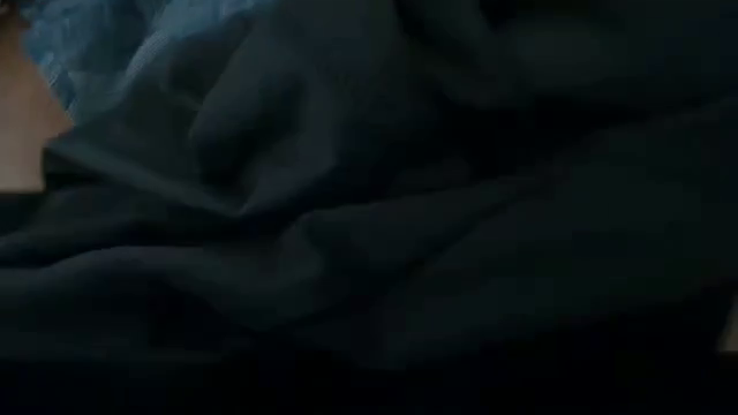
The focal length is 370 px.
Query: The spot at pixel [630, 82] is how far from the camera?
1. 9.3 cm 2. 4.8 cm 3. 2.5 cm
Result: 1
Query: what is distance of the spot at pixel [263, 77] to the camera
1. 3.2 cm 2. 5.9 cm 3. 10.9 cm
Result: 3
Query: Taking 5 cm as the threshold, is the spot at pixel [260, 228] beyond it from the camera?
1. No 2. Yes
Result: 2
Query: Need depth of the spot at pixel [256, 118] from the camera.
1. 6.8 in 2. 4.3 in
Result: 2
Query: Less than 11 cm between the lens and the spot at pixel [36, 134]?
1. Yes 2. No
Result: 2
